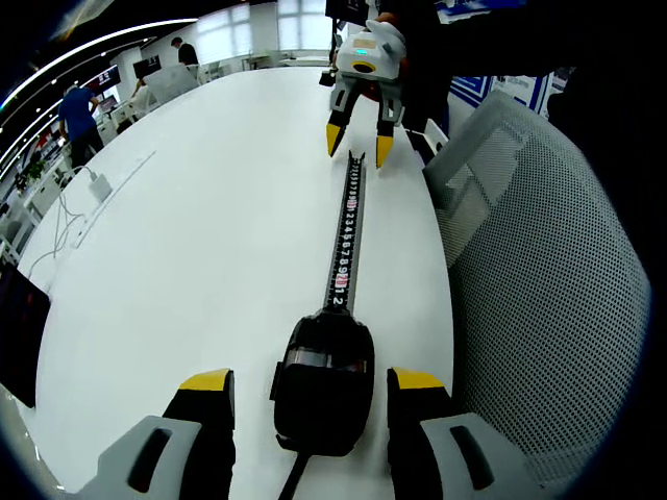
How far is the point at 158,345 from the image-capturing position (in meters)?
0.157

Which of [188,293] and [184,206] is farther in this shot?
[184,206]

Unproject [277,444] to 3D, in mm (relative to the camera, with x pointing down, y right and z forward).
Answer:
(134, -33, 123)

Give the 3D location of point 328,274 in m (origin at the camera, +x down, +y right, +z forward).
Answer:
(0.010, 0.006, 0.206)

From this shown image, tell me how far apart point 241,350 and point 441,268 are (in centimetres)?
20.9

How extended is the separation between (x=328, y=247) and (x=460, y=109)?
6.614 feet

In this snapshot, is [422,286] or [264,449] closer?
[264,449]

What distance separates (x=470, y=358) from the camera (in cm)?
16.7

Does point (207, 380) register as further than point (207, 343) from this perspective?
No

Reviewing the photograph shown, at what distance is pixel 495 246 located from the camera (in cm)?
18.7

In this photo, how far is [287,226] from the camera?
0.237 metres

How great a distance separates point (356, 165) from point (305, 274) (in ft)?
0.633

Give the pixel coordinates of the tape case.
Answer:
(324, 381)

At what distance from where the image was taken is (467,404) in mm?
143

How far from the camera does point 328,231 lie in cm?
23.4

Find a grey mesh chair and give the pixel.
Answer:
(541, 293)

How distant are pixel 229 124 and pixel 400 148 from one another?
1.272ft

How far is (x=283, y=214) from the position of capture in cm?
24.8

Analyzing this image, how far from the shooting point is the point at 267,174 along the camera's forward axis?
29.2cm
